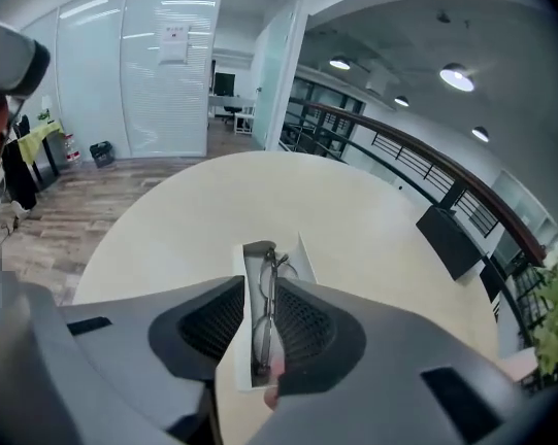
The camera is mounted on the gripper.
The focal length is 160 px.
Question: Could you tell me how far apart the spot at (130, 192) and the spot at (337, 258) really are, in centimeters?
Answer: about 177.8 cm

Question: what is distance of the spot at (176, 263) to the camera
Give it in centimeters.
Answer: about 17.6 cm

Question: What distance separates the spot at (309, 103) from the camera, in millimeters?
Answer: about 1369 mm

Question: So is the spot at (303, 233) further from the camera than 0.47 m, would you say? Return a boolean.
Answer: false

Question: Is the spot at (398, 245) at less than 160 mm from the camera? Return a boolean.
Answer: false

